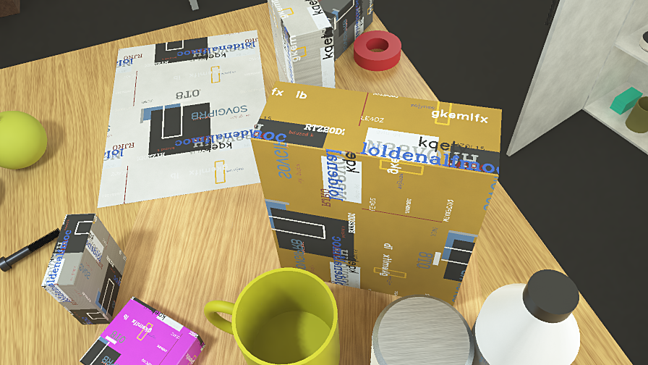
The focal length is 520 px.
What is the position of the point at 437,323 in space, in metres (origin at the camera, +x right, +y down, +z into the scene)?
(0.084, 0.104, 0.384)

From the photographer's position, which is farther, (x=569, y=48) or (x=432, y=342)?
(x=569, y=48)

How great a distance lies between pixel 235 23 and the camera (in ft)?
2.656

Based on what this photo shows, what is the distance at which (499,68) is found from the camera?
212.1 centimetres

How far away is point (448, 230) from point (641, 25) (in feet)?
5.743

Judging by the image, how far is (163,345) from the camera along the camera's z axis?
469mm

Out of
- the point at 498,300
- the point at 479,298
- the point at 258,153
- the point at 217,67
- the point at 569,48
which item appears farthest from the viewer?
the point at 569,48

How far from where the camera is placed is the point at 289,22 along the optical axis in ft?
1.621

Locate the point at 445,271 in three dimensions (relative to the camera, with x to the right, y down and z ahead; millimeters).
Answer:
(107, 79, 457)

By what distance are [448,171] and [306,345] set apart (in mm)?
232

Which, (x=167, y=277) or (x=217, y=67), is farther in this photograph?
(x=217, y=67)

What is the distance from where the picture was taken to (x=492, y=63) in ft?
7.026

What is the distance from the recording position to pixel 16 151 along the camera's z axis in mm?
605

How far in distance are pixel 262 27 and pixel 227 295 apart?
0.448 meters

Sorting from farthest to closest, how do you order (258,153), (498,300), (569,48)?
(569,48), (258,153), (498,300)

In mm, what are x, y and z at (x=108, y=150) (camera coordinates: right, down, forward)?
(-272, -40, 656)

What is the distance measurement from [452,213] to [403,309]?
0.082 m

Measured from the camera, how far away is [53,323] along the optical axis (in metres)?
0.518

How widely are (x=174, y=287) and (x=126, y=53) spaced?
1.345 ft

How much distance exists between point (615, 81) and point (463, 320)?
1.915 metres

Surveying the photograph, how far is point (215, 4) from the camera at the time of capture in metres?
2.498

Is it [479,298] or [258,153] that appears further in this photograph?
[479,298]

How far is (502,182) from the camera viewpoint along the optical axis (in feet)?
5.802
